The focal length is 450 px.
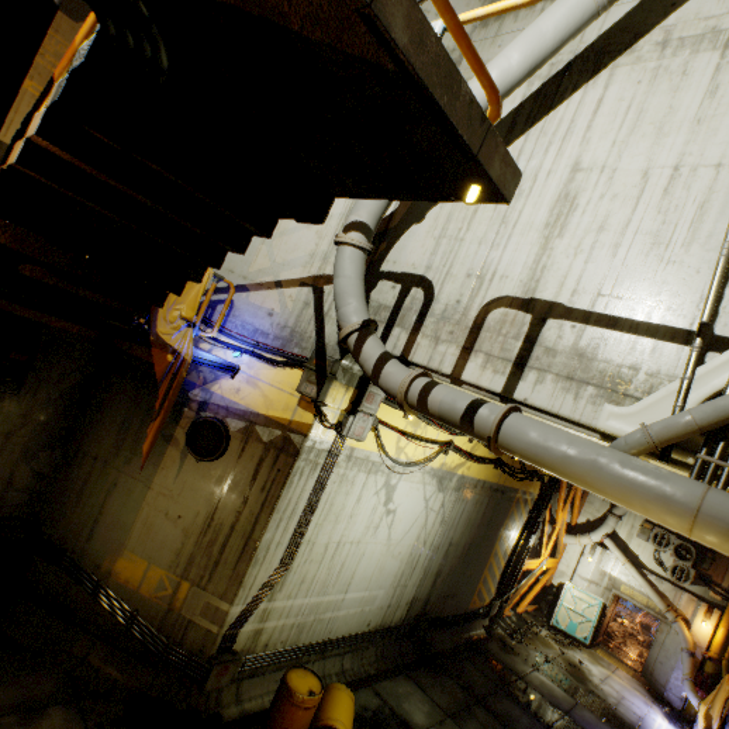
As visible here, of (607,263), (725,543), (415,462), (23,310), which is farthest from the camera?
(415,462)

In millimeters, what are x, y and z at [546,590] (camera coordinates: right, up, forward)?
(8583, -10617, 20539)

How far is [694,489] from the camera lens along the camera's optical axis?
150 inches

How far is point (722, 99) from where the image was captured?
5.17m

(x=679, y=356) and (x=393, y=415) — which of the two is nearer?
(x=679, y=356)

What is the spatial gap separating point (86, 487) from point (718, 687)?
2037 cm

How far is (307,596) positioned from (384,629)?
367cm

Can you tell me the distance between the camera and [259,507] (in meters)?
8.18

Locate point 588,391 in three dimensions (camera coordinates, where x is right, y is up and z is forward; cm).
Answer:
(263, -32, 514)

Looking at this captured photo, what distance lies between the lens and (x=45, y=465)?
8.73 m

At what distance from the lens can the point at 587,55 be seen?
662 centimetres

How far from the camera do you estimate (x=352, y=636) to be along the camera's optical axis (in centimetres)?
1083

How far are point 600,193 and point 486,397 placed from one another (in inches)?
121

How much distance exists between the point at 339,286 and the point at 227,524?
4.76 m

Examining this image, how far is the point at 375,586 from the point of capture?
1092cm

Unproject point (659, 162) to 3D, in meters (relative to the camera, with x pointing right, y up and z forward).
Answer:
(3.65, 2.49, 5.43)

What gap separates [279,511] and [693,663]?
59.6 feet

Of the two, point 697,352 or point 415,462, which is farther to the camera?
point 415,462

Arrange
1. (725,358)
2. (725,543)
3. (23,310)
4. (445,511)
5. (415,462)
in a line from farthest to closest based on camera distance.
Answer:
(445,511)
(415,462)
(23,310)
(725,358)
(725,543)

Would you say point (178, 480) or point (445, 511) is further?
point (445, 511)

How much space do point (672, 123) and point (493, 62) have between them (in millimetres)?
2405

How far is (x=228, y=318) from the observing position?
8.61 metres

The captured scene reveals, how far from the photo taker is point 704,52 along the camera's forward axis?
5485 millimetres
